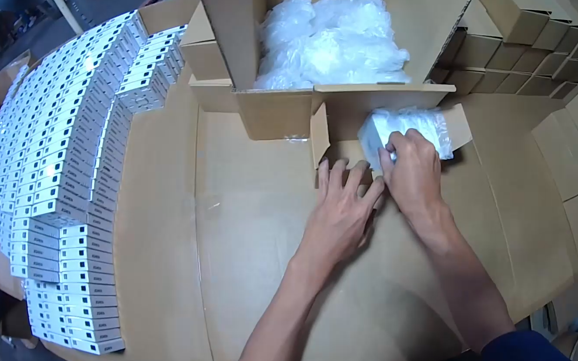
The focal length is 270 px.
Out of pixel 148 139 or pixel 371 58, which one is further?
pixel 148 139

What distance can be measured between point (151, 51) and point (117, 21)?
125mm

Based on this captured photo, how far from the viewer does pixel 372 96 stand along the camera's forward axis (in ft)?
1.242

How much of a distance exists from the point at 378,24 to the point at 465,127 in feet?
0.991

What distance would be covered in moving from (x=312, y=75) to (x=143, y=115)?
16.65 inches

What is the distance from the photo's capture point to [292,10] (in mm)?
445

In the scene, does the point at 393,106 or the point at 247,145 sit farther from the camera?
the point at 247,145

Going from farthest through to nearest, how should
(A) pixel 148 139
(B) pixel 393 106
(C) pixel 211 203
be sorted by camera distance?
(A) pixel 148 139 → (C) pixel 211 203 → (B) pixel 393 106

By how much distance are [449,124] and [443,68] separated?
0.575 ft

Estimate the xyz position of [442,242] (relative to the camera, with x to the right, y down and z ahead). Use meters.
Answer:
(0.189, 0.081, 0.289)

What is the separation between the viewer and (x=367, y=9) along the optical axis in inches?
19.32

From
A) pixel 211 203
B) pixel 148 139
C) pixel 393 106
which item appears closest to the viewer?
pixel 393 106

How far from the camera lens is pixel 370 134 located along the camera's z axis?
0.425m

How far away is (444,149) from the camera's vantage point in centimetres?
38.6

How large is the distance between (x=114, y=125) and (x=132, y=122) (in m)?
0.072

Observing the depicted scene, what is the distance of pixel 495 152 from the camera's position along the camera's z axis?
542mm

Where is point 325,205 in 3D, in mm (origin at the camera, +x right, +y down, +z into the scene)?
(46, 33, 346)

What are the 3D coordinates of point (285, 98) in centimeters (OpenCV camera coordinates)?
(-0.6, -12.1, 38.5)

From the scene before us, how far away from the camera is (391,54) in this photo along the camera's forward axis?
1.361 ft

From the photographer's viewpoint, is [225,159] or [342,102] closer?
[342,102]

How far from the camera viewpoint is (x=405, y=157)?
302mm

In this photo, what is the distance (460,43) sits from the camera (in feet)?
1.248

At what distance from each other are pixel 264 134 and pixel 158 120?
0.899 feet
